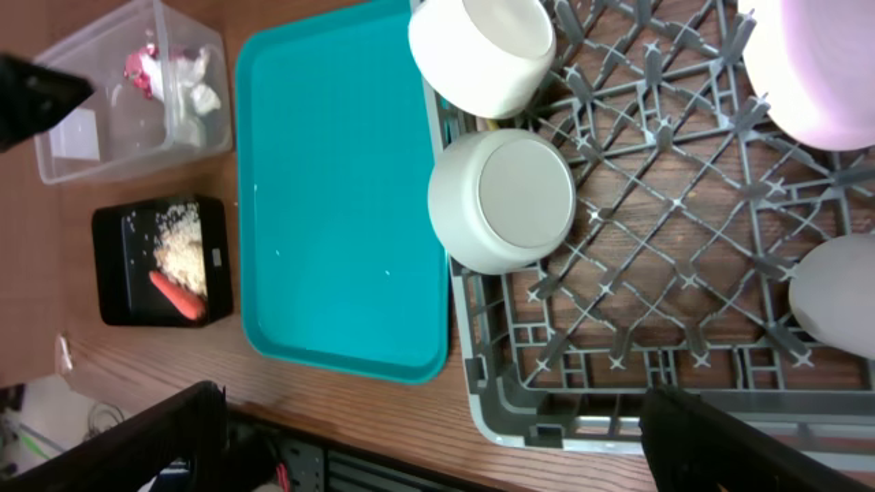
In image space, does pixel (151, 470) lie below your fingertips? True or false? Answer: true
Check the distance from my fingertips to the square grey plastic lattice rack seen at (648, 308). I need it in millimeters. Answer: 334
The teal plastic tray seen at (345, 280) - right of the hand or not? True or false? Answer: false
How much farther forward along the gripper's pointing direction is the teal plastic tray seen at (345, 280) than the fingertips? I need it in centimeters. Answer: 38.7
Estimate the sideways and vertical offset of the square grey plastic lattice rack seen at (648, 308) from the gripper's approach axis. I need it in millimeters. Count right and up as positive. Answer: 180, -134
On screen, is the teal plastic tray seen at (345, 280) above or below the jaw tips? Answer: above
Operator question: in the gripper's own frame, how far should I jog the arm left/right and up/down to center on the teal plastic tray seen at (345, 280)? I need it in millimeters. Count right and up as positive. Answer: -107, -186
